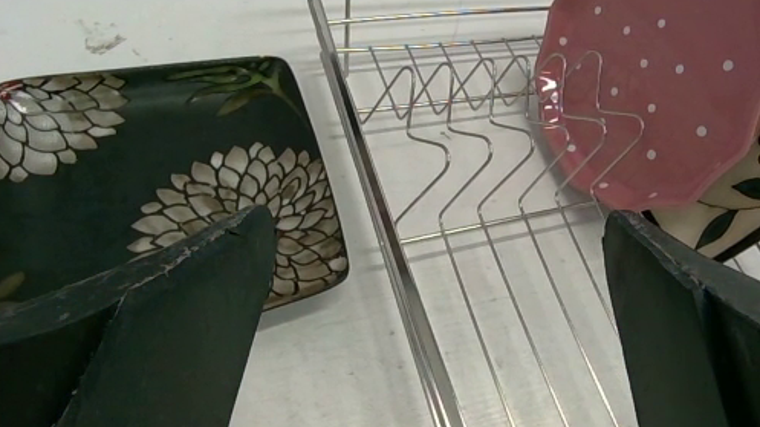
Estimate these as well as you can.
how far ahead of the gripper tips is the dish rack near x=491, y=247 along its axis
About 14 centimetres.
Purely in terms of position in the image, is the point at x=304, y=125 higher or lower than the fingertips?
Higher.
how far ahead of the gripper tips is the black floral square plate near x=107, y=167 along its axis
About 15 centimetres.
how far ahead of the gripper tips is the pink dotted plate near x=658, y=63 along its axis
About 22 centimetres.
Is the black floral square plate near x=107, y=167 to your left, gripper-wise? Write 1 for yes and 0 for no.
1
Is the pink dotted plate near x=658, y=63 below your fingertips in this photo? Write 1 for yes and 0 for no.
0.
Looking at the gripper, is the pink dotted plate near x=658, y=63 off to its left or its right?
Right.
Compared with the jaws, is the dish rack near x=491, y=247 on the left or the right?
Right.
